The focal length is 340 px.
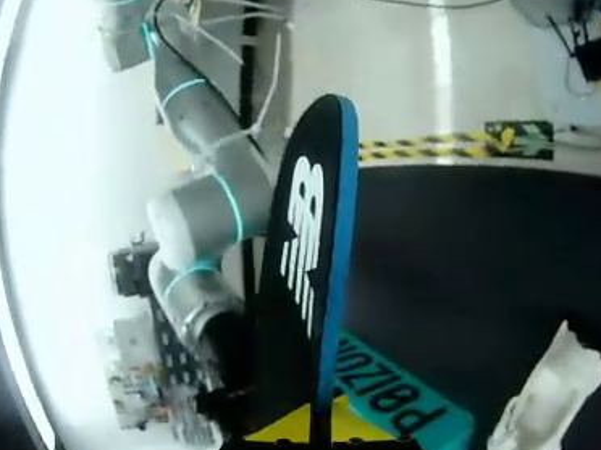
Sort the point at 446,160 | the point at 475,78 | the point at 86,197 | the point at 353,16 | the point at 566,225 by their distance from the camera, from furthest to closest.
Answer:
the point at 86,197 > the point at 353,16 > the point at 446,160 > the point at 475,78 > the point at 566,225

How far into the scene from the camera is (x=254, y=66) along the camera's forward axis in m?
3.095

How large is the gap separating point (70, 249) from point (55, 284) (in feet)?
1.165

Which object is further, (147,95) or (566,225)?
(147,95)

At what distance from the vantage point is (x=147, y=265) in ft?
7.997

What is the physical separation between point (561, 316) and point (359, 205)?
1.477 feet

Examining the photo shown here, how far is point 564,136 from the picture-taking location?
838mm

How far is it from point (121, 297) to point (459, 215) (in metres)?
2.907

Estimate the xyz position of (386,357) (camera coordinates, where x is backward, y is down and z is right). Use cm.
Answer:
(-64.4, 26.9, 17.6)

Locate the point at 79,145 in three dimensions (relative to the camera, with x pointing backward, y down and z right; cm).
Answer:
(-241.3, -74.0, -186.4)

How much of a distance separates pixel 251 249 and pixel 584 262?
3.191 m

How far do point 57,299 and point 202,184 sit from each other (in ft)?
9.798

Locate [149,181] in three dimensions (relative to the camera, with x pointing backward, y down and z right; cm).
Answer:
(-271.4, -40.6, -128.9)

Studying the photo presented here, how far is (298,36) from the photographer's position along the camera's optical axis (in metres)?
2.382

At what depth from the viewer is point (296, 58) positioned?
2428 mm

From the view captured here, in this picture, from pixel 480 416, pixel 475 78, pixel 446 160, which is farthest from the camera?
pixel 446 160

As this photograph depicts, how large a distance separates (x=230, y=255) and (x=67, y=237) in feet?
5.190

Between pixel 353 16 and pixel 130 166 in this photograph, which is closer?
pixel 353 16

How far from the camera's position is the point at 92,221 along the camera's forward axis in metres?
2.538

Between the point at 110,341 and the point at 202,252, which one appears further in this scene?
the point at 110,341

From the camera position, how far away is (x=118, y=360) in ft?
8.973

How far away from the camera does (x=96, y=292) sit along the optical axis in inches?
102.33

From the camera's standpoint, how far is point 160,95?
15.57 inches
